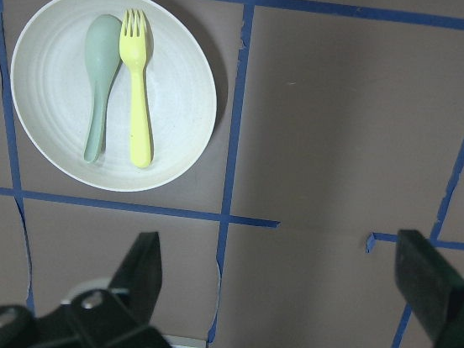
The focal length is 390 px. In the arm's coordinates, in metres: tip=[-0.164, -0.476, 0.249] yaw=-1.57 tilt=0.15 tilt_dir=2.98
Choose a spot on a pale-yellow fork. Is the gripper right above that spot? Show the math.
Pale-yellow fork: at (138, 87)
Going straight down, the gripper lands at: (271, 96)
Gap right in the picture ≈ -0.131 m
Gap up in the picture ≈ 0.013 m
Picture right, in the arm's axes = (cos(yaw), sin(yaw)) = (cos(-1.57), sin(-1.57)) = (0.001, -1.000)
Picture up, in the arm's axes = (-sin(yaw), cos(yaw)) = (1.000, 0.001)
Move = gap right × picture right + gap up × picture up = -0.131 × (0.001, -1.000) + 0.013 × (1.000, 0.001) = (0.013, 0.131) m
Goal = tip + move = (-0.164, -0.476) + (0.013, 0.131) = (-0.151, -0.345) m
Distance to move = √(0.013² + 0.131²) = 0.132 m
Lined up (within 0.02 m)? 0.132 ≥ 0.02, so no
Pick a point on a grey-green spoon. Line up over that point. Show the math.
Grey-green spoon: at (100, 78)
Going straight down, the gripper lands at: (271, 96)
Gap right in the picture ≈ -0.165 m
Gap up in the picture ≈ 0.023 m
Picture right, in the arm's axes = (cos(yaw), sin(yaw)) = (cos(-1.57), sin(-1.57)) = (0.001, -1.000)
Picture up, in the arm's axes = (-sin(yaw), cos(yaw)) = (1.000, 0.001)
Move = gap right × picture right + gap up × picture up = -0.165 × (0.001, -1.000) + 0.023 × (1.000, 0.001) = (0.023, 0.165) m
Goal = tip + move = (-0.164, -0.476) + (0.023, 0.165) = (-0.141, -0.311) m
Distance to move = √(0.023² + 0.165²) = 0.167 m
Lined up before the move (within 0.02 m)? 0.167 ≥ 0.02, so no
